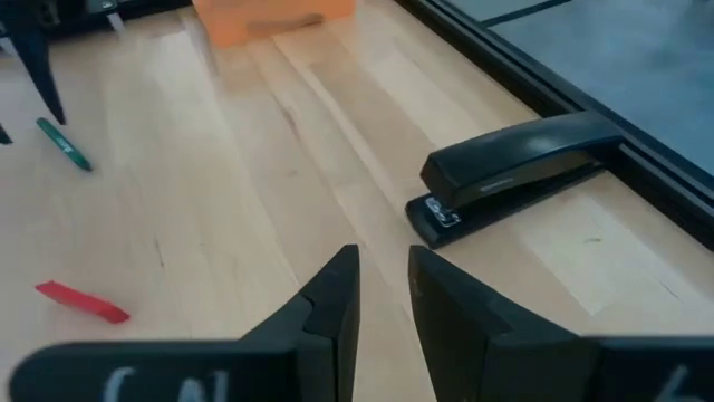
Reading this image like a line of English text, which would you reach first, the black stapler located at [497, 172] or the green pen located at [52, 133]?
=> The green pen
If the black stapler located at [497, 172] and the green pen located at [52, 133] swapped places, would the black stapler located at [497, 172] end up farther right in the picture?
=> No
Pulled directly away from the camera, would the black stapler located at [497, 172] lead the way ahead of the green pen located at [52, 133]?
=> No
Towing the green pen located at [52, 133] and the black stapler located at [497, 172] away from the lens together, is the black stapler located at [497, 172] the trailing one?
=> Yes
